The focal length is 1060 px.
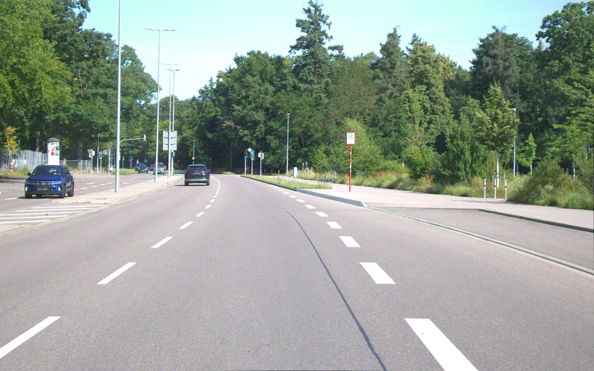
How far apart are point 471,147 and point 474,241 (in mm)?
40929

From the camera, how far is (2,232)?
73.5ft

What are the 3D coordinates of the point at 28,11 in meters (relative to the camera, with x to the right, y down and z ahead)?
(-14.25, -9.07, 56.75)

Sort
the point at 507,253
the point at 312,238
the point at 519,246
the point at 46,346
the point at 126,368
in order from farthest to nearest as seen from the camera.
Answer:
the point at 312,238 > the point at 519,246 > the point at 507,253 > the point at 46,346 > the point at 126,368

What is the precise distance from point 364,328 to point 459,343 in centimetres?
111

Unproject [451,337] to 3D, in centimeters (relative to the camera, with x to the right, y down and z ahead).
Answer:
(136, 135, 921)

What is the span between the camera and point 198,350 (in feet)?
28.4

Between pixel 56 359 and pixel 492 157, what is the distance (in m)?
54.4

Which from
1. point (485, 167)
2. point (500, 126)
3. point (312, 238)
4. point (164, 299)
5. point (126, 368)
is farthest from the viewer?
point (485, 167)

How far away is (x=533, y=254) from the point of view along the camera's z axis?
1793 cm

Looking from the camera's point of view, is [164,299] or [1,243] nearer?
[164,299]

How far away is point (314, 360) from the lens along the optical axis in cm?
822

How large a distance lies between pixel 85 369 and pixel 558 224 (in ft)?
66.5

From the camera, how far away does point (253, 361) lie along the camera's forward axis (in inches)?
318

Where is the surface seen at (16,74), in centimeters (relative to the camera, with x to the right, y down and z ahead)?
(-1842, -703, 7006)

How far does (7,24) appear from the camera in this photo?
193 ft

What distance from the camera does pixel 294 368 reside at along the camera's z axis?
7.78m

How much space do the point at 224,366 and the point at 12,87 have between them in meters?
64.9

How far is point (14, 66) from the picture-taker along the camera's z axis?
2787 inches

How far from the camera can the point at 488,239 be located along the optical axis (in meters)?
21.2

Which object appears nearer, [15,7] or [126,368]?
[126,368]

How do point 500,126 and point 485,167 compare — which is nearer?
point 500,126

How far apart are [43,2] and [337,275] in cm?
5387
